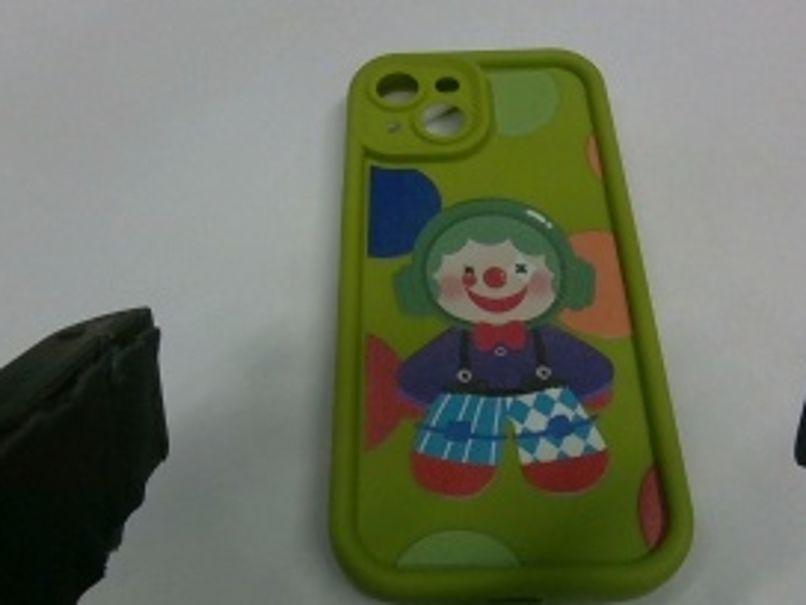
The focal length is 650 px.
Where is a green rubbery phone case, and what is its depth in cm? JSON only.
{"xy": [511, 499], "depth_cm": 13.5}
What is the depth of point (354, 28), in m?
0.218
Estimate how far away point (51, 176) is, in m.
0.193
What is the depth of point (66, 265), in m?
0.179
